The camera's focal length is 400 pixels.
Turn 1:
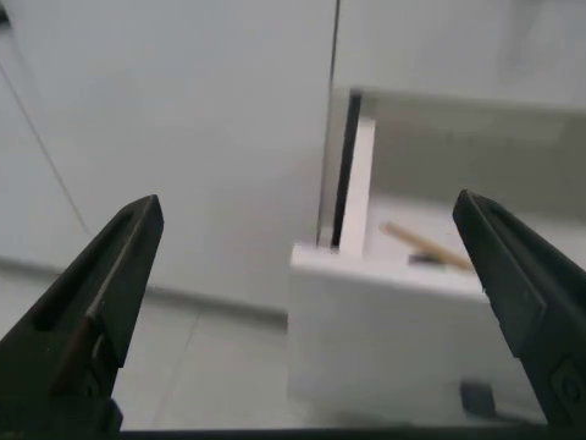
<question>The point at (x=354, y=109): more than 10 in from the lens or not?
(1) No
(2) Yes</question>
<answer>2</answer>
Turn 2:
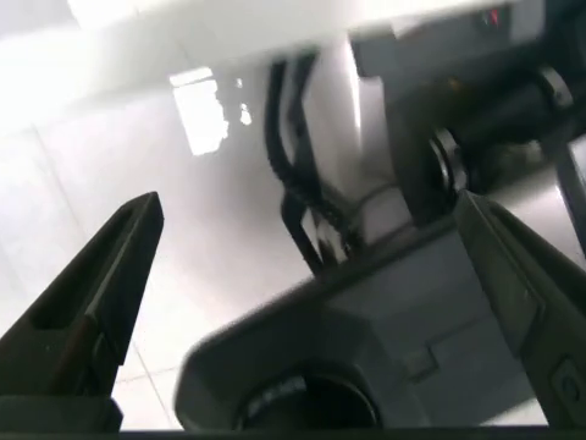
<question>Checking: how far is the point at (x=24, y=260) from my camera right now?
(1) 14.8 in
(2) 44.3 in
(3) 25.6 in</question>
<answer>3</answer>
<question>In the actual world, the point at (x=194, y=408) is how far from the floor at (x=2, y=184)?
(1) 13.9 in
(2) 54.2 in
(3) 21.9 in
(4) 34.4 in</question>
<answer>3</answer>
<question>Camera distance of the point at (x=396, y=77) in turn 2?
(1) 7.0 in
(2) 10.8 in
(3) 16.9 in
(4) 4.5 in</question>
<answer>3</answer>
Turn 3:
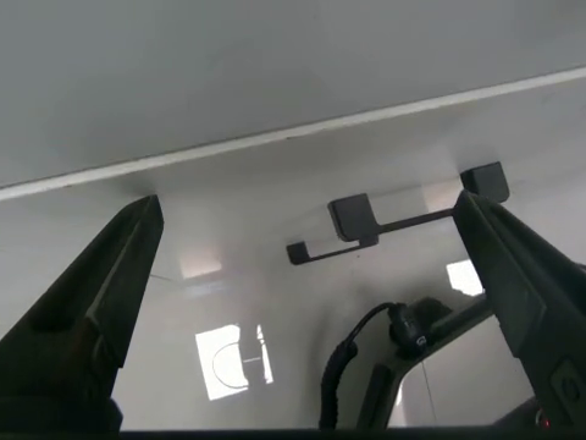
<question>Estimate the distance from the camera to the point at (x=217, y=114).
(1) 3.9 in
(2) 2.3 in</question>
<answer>1</answer>
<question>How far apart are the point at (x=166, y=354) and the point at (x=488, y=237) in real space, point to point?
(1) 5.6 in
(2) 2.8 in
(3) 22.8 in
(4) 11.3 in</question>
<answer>3</answer>
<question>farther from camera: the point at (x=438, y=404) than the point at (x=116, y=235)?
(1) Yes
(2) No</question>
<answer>1</answer>
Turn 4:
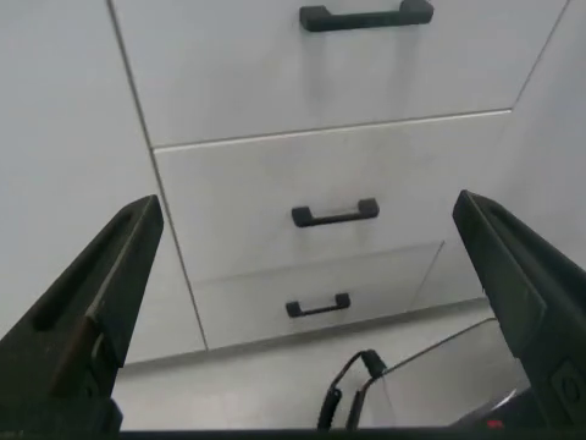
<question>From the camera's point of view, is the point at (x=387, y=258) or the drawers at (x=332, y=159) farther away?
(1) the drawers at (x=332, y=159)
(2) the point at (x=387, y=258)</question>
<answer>2</answer>
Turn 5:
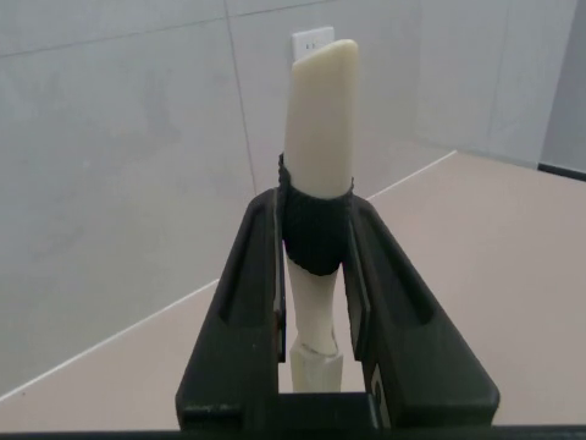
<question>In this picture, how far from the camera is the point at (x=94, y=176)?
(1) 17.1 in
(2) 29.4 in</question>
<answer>1</answer>
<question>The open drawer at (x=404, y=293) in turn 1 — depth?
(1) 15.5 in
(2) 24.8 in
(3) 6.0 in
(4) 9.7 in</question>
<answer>4</answer>
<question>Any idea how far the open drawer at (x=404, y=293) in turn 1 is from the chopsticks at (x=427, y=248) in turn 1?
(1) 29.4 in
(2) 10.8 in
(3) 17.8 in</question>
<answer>2</answer>
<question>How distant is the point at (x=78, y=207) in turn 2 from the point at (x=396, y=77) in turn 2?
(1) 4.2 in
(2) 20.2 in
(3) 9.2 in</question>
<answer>2</answer>
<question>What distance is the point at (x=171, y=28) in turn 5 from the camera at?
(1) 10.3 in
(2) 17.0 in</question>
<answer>2</answer>
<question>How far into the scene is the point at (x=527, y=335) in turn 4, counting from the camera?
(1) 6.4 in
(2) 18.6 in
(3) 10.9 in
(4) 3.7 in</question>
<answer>4</answer>
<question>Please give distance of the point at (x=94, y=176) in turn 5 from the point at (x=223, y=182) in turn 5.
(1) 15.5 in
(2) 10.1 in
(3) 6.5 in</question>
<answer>3</answer>
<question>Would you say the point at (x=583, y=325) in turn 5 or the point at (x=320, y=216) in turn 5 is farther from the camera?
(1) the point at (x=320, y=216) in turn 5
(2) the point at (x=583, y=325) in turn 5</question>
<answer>2</answer>
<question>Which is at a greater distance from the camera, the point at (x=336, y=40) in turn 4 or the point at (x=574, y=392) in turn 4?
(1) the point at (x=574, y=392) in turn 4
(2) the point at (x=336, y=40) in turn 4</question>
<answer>2</answer>
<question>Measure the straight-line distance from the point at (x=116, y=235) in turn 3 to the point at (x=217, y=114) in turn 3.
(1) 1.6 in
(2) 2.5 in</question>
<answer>1</answer>
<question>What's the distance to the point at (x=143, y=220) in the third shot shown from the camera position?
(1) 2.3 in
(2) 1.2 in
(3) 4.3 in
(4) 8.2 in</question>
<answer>3</answer>
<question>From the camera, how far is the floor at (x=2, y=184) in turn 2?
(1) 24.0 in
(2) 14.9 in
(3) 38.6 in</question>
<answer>1</answer>
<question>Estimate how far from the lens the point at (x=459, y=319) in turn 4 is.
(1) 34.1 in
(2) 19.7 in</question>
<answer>1</answer>
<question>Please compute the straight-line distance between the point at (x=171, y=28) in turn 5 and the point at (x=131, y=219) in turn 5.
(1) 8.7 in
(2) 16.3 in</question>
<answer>1</answer>
